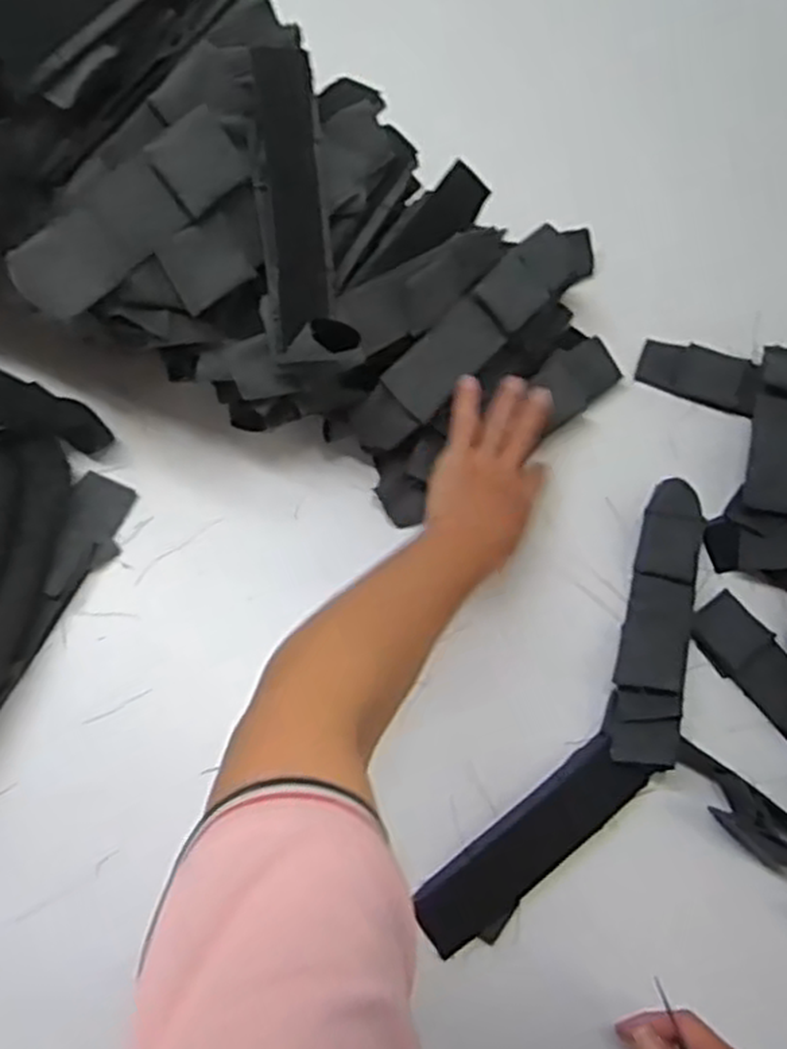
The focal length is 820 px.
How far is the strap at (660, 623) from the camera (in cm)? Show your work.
Edges: (676, 478), (637, 764)
Real size ≈ 21.2 cm
Size in the image = sqrt((676 - 637)^2 + (764 - 478)^2) = 289 px
Distance = focal length * real size / size in the image = 820 * 21.2 / 289 = 60.2 cm
